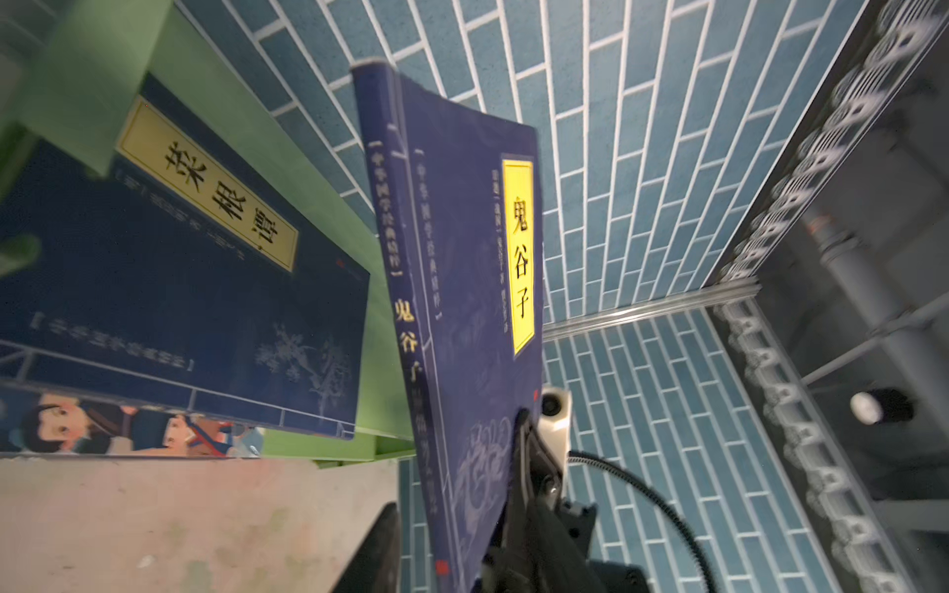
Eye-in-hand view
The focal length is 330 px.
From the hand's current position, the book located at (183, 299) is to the left.
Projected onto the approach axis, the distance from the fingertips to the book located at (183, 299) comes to 3 inches.
